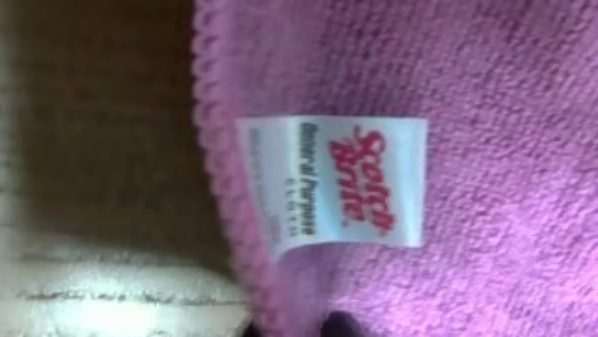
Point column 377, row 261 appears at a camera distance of 4 in.
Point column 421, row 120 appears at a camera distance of 4 in.
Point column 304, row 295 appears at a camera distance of 4 in.
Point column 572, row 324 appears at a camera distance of 5 in.
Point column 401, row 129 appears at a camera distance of 4 in.
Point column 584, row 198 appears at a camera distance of 4 in.
